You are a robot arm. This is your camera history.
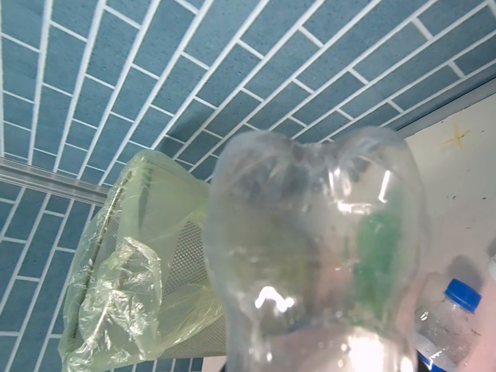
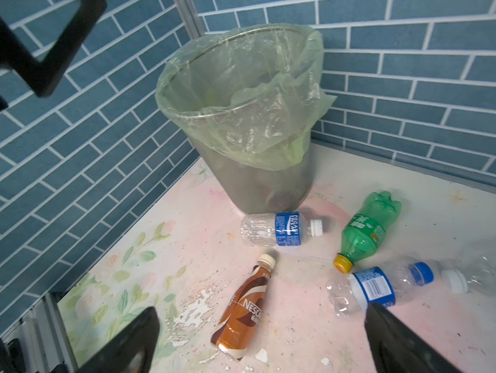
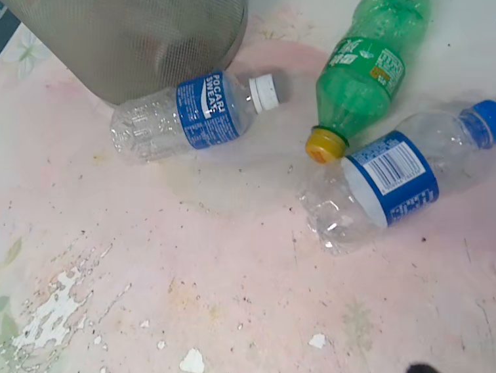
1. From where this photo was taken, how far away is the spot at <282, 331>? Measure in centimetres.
36.6 centimeters
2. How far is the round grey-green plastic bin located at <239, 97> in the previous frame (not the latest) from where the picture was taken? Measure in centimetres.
26.3 centimeters
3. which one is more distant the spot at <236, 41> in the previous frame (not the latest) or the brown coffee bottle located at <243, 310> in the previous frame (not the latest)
The spot at <236, 41> in the previous frame (not the latest)
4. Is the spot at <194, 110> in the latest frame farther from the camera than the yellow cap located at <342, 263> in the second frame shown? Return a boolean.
True
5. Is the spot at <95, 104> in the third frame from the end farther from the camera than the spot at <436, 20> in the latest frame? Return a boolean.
True
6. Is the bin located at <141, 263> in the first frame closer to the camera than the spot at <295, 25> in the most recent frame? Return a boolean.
True
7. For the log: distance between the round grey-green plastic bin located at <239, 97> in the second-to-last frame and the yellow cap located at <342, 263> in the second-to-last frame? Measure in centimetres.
29.2 centimeters
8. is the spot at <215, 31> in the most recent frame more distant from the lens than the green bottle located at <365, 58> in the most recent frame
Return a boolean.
True
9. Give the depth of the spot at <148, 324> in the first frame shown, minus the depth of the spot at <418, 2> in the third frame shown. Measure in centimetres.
-7.5 centimeters
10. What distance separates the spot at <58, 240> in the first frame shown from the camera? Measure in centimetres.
76.6 centimeters
